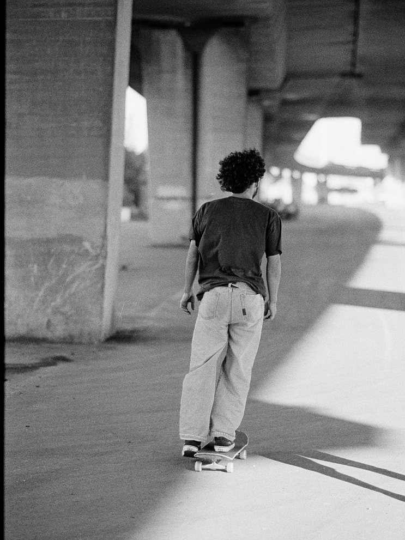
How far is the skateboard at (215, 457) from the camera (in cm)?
569.9
